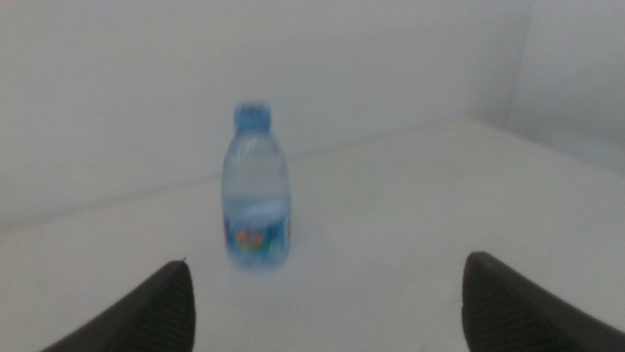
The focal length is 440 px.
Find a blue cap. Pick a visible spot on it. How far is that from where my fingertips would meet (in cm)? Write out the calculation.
Where the fingertips would meet: at (331, 284), depth ≈ 11.9 cm
Blue cap: at (252, 113), depth ≈ 36.6 cm
Forward = object depth - fingertip depth = 36.6 - 11.9 = 24.7 cm
Right of the fingertips ≈ -5.8 cm
Down from the fingertips ≈ -8.2 cm
Total distance = √(forward² + right² + down²) = √(24.7² + (-5.8)² + (-8.2)²) = 26.7 cm
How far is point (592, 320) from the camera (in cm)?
8.2
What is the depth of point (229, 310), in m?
0.394
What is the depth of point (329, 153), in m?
0.674
